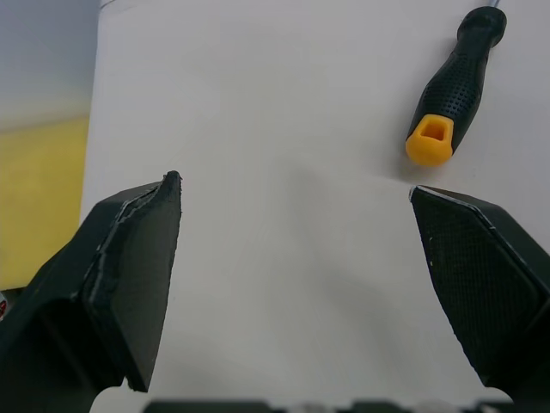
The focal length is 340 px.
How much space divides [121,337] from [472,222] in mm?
72

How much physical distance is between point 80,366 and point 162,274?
25mm

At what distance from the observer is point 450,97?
165 millimetres

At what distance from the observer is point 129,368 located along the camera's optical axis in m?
0.062

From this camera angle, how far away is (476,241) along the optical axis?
0.225ft

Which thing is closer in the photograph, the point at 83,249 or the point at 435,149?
the point at 83,249

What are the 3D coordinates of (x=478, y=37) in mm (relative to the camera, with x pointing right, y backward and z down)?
(110, -180, -91)

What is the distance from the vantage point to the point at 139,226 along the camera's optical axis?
66 mm

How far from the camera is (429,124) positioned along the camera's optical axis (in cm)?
16.5

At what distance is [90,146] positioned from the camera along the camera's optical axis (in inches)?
11.53

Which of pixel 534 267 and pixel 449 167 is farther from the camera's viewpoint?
pixel 449 167

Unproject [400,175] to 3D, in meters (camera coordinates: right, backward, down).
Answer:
(0.064, -0.170, -0.015)

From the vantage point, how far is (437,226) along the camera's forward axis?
0.280 ft

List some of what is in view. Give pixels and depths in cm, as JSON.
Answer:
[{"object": "screwdriver handle", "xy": [451, 85], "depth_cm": 16.8}]

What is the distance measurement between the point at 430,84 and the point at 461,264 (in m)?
0.134

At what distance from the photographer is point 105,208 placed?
0.224 ft

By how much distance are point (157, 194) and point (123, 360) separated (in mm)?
36

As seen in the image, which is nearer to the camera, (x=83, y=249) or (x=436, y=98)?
(x=83, y=249)
